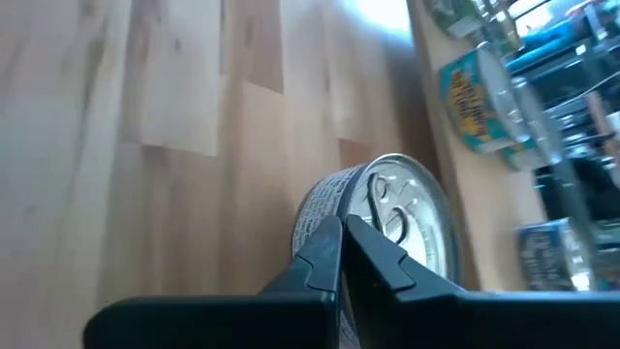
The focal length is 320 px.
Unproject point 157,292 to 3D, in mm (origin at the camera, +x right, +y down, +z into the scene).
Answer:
(-62, 45, 122)

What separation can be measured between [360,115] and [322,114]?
0.044 metres

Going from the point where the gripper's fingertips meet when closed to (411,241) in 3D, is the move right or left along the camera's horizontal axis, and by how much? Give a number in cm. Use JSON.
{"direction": "right", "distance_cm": 3.2}

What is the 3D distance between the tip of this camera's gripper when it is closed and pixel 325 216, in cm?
1.0

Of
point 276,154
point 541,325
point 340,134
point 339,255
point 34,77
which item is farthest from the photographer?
point 340,134

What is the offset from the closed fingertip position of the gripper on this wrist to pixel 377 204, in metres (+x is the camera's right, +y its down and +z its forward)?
(0.014, -0.007, 0.019)

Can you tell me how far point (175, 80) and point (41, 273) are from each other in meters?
0.096

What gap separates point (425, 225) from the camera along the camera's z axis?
0.488 ft

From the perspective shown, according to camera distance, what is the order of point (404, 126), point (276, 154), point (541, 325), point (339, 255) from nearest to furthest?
point (541, 325)
point (339, 255)
point (276, 154)
point (404, 126)

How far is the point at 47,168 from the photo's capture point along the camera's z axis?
0.111m

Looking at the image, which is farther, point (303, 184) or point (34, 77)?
point (303, 184)

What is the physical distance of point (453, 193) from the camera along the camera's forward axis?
0.230 m

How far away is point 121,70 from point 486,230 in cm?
25.3

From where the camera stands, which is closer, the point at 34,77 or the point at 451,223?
the point at 34,77

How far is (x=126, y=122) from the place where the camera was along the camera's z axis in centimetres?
13.2

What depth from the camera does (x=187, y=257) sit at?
0.133m

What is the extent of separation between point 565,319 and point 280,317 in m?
0.032

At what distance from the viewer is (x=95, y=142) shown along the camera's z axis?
0.122 meters

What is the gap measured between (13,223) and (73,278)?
2.5cm

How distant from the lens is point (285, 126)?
0.631ft

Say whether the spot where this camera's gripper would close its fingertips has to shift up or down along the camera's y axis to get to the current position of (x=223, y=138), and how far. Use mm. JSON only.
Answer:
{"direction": "up", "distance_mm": 38}

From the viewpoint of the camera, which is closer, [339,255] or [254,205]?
[339,255]

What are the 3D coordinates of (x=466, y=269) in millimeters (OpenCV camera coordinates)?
(103, 65, 215)

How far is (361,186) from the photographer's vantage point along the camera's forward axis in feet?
0.408

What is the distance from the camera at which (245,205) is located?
0.159 m

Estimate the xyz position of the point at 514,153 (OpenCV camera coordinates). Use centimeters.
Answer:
(18.8, -2.1, 29.6)

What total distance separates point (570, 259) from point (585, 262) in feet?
0.189
